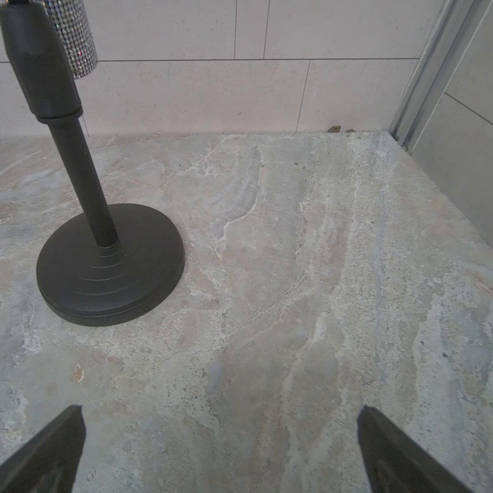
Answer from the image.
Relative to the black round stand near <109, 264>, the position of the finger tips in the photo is lower.
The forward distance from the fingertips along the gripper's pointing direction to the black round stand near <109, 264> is 13 cm.
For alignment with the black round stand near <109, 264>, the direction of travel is left.
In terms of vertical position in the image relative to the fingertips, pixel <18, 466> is further down.
